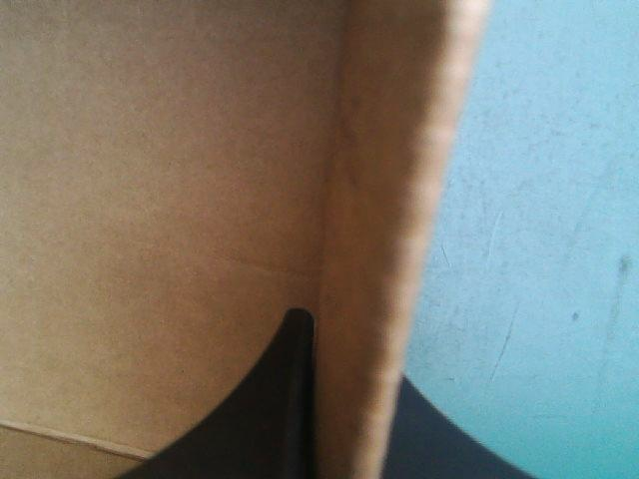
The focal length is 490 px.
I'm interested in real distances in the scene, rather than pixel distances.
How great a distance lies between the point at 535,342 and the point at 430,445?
18.8cm

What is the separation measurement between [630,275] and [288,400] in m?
0.206

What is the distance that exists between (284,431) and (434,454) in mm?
21

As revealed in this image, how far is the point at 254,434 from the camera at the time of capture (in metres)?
0.069

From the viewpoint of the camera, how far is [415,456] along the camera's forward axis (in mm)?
64

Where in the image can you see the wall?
[389,199]

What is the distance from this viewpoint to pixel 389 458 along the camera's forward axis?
0.209 ft

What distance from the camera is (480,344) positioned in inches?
9.12

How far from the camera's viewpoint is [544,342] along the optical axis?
0.760 feet

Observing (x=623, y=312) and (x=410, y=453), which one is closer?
(x=410, y=453)

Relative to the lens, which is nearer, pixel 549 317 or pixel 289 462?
pixel 289 462

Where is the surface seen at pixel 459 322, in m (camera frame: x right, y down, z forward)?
(0.066, 0.050, 0.230)

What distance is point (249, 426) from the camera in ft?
0.235

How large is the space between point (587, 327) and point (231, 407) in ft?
0.679

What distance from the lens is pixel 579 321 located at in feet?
0.753

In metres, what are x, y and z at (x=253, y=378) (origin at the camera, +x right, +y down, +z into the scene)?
(-0.011, 0.029, 0.087)

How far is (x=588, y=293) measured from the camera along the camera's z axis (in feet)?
0.742
